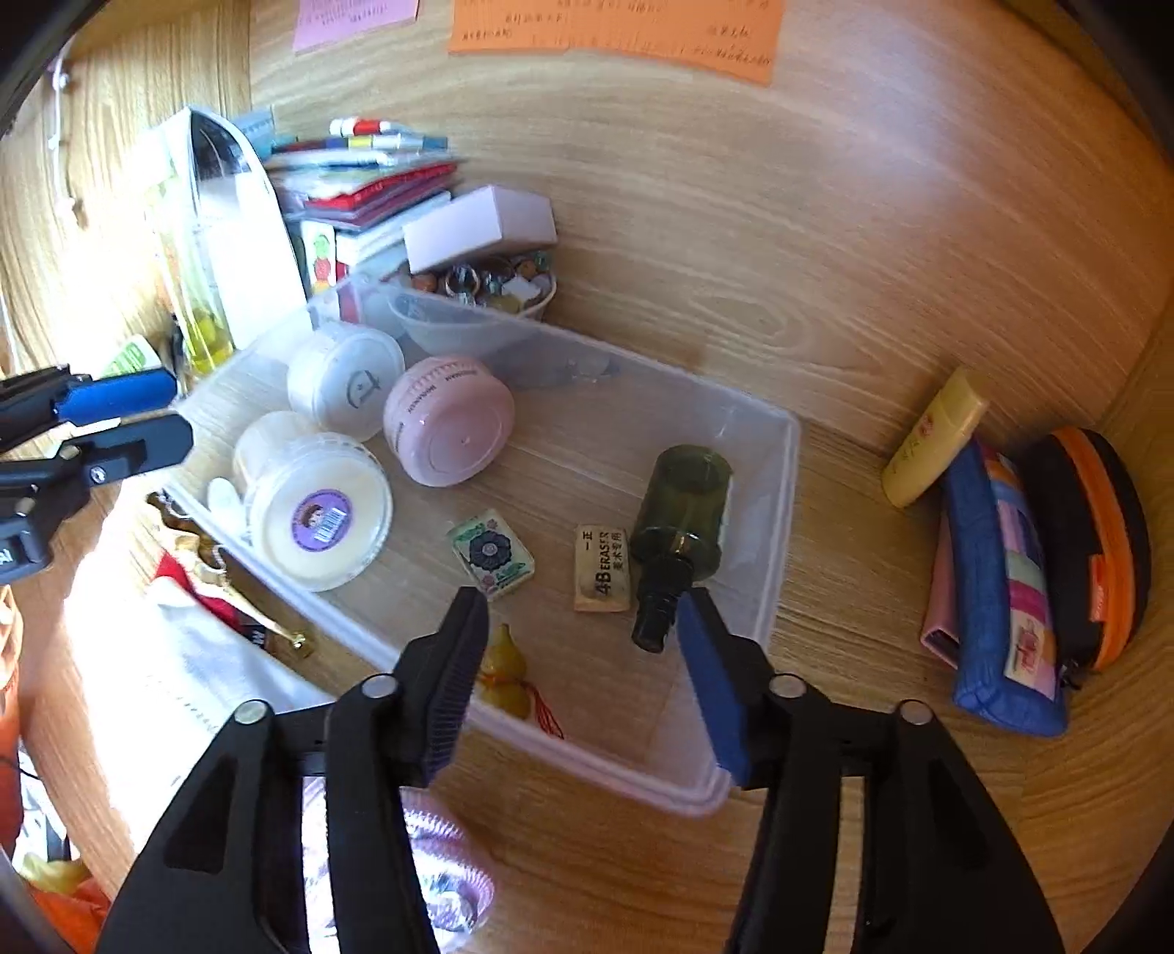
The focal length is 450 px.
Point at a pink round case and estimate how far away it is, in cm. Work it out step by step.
Location: (446, 415)
Edges: (401, 464), (491, 374)
Size in the image = √((491 - 401)² + (464 - 374)²) = 127 px
Physical size ≈ 5.6 cm
Depth = focal length × physical size / size in the image = 450 × 5.6 / 127 = 19.8 cm
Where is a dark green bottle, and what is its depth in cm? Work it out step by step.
Location: (682, 511)
Edges: (630, 543), (720, 555)
Size in the image = √((720 - 630)² + (555 - 543)²) = 91 px
Physical size ≈ 3.8 cm
Depth = focal length × physical size / size in the image = 450 × 3.8 / 91 = 18.8 cm
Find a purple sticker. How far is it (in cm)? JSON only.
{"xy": [320, 525], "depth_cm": 16.3}
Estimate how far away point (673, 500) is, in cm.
19.2
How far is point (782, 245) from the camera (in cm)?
22.5
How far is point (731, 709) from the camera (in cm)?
7.2
